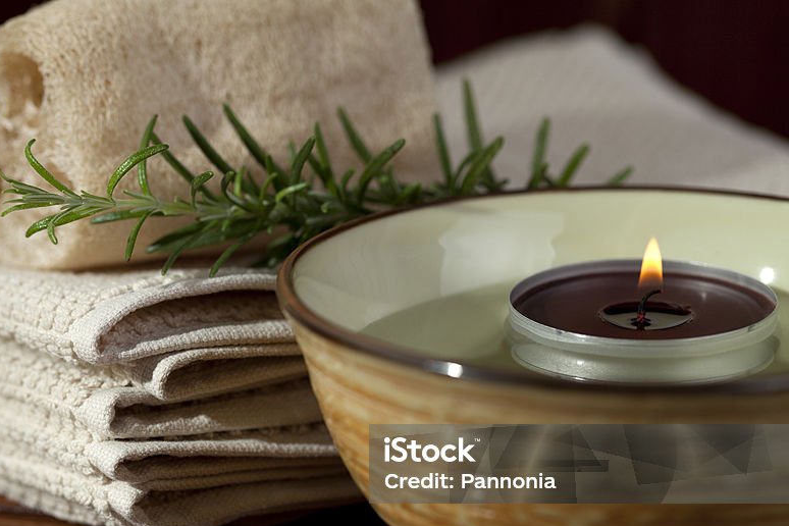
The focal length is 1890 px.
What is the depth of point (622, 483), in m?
0.25
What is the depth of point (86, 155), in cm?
31.1
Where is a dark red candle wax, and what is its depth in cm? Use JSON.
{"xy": [621, 286], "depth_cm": 29.7}
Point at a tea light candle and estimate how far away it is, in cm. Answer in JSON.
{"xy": [642, 322], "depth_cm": 27.8}
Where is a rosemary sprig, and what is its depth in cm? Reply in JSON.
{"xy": [275, 190], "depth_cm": 32.5}
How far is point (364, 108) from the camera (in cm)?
34.6
